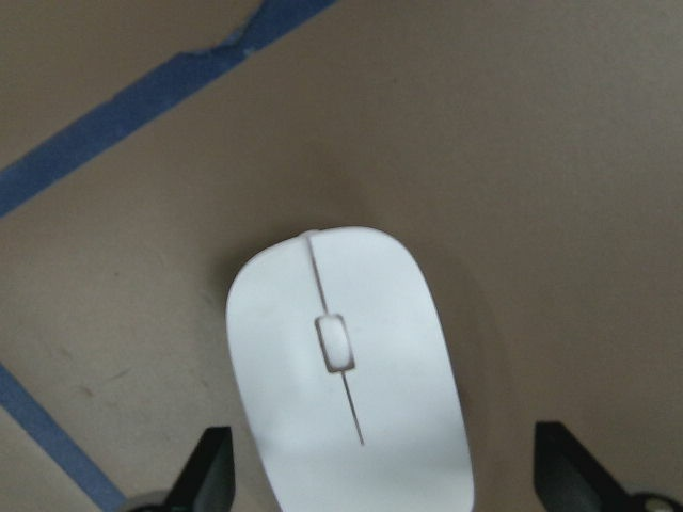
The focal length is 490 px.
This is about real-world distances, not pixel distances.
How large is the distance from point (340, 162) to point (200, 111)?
0.04m

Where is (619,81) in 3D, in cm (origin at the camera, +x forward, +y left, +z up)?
(13.6, -7.5, 4.7)

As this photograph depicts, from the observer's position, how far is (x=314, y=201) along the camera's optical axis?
0.14m

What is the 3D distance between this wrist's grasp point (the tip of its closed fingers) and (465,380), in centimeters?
3.3

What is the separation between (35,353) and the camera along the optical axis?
5.83 inches

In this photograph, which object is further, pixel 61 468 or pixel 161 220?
pixel 61 468

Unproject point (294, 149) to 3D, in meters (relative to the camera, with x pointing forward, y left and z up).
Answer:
(0.135, 0.015, 0.028)

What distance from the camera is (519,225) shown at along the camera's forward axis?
0.15 metres

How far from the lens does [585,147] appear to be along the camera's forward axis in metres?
0.14

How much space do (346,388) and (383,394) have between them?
0.01 m

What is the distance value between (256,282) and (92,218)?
5.1 centimetres

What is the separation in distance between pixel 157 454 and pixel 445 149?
13.3 centimetres

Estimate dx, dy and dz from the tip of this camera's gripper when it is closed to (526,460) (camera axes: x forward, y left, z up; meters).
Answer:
(0.012, -0.052, -0.013)

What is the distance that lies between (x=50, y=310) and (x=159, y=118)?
2.60 inches

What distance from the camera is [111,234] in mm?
139

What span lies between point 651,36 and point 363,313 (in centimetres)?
10.8

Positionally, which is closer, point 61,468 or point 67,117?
point 67,117

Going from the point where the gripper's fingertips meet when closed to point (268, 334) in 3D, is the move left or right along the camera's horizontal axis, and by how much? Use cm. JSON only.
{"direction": "left", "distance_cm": 3.2}

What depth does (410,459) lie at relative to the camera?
139 millimetres

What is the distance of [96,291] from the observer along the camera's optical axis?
14.4 cm

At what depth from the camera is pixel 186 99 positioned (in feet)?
0.43

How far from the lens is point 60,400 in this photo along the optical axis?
153 mm

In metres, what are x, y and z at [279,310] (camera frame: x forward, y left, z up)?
(0.130, 0.018, -0.015)
